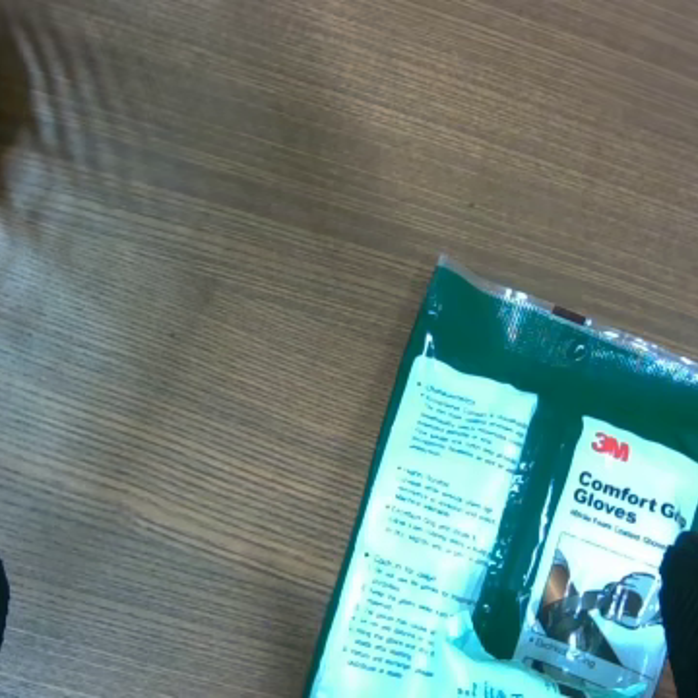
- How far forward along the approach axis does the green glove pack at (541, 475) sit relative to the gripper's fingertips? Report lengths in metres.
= 0.124
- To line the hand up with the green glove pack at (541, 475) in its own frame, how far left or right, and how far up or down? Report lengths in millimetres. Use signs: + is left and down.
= (-79, 76)
